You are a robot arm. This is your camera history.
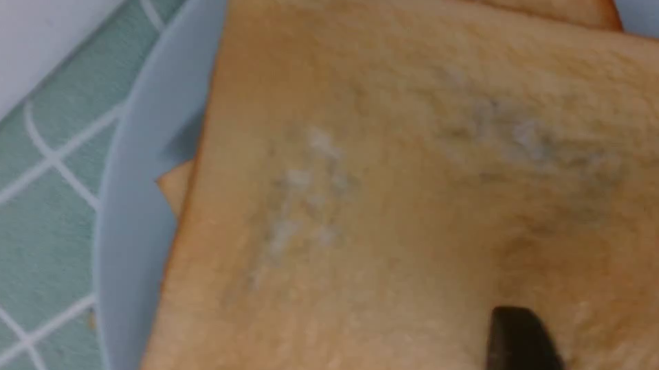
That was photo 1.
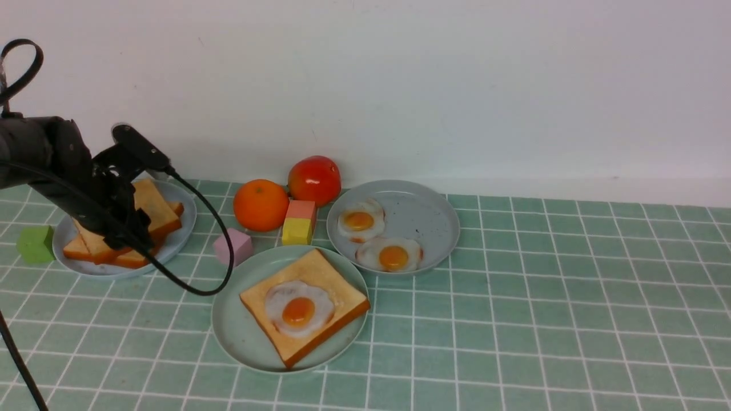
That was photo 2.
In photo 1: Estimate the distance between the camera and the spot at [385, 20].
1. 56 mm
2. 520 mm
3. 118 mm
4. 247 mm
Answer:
3
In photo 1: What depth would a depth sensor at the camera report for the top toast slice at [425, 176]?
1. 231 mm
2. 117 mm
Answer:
2
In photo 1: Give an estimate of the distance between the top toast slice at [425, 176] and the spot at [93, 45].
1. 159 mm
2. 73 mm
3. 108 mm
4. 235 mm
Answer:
3
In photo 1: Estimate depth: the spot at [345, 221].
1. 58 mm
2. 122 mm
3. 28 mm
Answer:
2
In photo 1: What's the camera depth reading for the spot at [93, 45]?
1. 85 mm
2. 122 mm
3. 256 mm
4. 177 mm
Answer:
4
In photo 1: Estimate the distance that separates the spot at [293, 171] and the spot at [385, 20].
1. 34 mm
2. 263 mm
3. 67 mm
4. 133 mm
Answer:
1
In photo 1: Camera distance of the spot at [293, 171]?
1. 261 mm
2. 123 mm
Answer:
2
